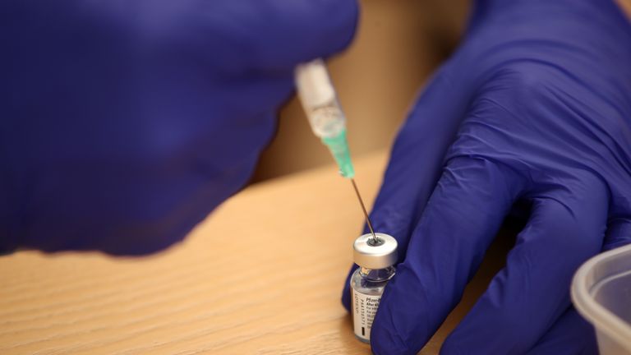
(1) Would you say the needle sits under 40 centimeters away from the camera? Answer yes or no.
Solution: yes
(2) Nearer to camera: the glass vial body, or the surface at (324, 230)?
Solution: the glass vial body
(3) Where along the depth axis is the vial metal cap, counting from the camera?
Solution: about 27.2 centimeters
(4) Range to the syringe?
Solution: about 25.1 centimeters
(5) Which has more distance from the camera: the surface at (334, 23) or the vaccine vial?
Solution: the vaccine vial
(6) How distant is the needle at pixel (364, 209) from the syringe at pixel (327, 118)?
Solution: about 4.0 centimeters
